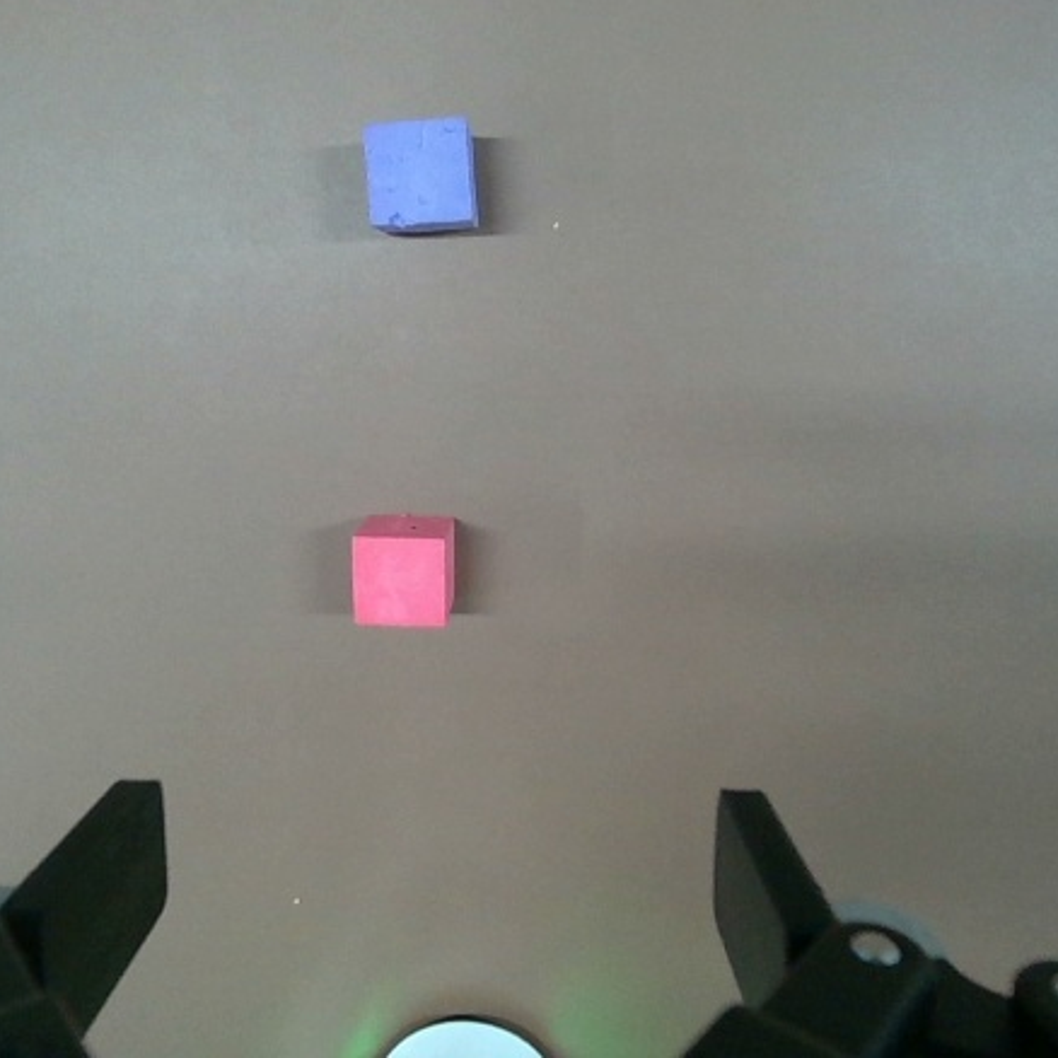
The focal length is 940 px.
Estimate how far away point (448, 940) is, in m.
0.712
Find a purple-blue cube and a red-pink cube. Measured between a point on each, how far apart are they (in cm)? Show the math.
Purple-blue cube: pixel (421, 165), depth: about 54.8 cm
Red-pink cube: pixel (404, 551), depth: about 59.3 cm
Difference in the image plane: about 23.0 cm
Depth difference = 59.3 - 54.8 = 4.5 cm
Total distance = sqrt(difference in the image plane^2 + depth difference^2) = sqrt(23.0^2 + 4.5^2) = 23.4 cm
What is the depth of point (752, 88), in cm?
58.6
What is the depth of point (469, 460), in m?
0.639
